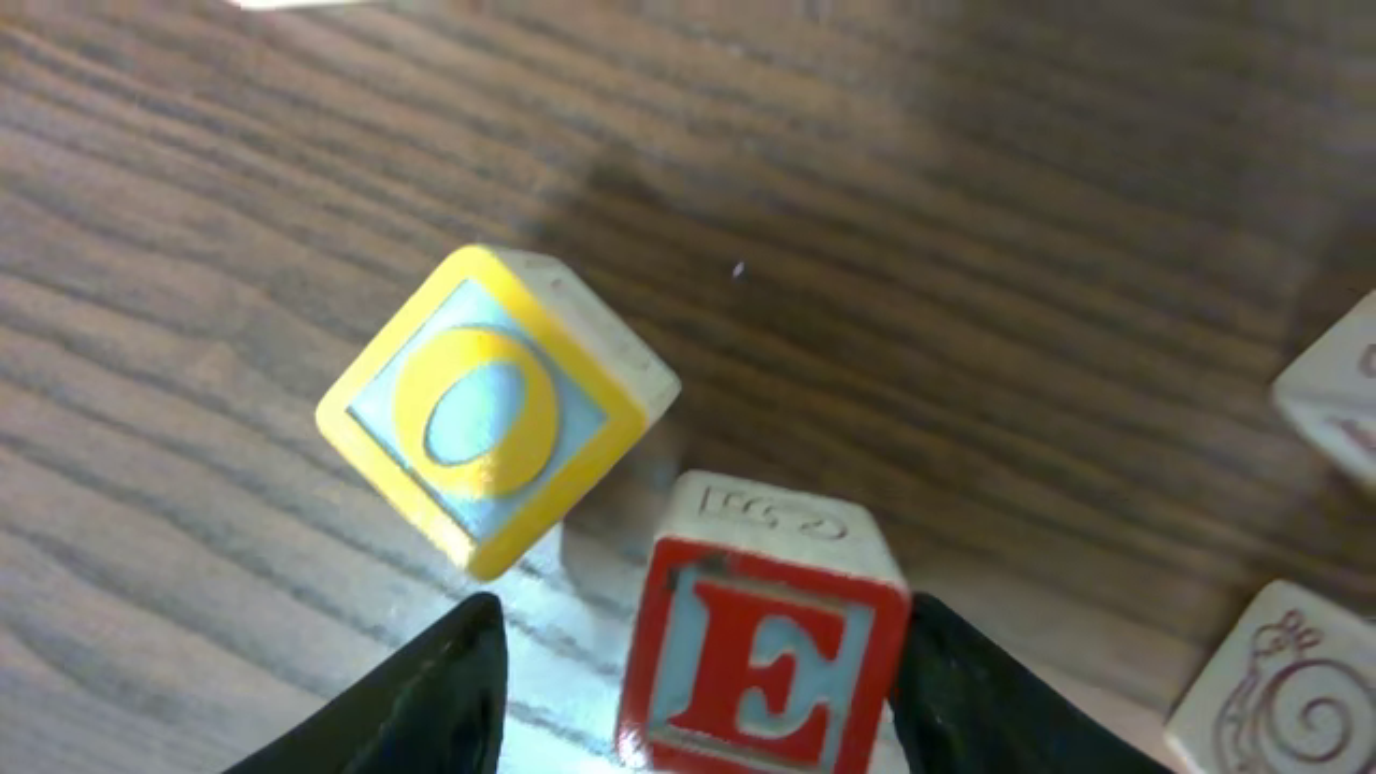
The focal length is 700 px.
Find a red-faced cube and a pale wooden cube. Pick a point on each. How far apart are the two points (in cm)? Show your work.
Red-faced cube: at (770, 622), depth ≈ 7.8 cm
Pale wooden cube: at (1325, 385), depth ≈ 9.1 cm
Offset across the image ≈ 7.9 cm
Depth offset = 9.1 - 7.8 = 1.3 cm
Straight-line distance = √(offset across the image² + depth offset²) = √(7.9² + 1.3²) = 8.0 cm
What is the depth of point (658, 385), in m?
0.09
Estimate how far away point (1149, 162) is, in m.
0.10
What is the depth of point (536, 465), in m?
0.08
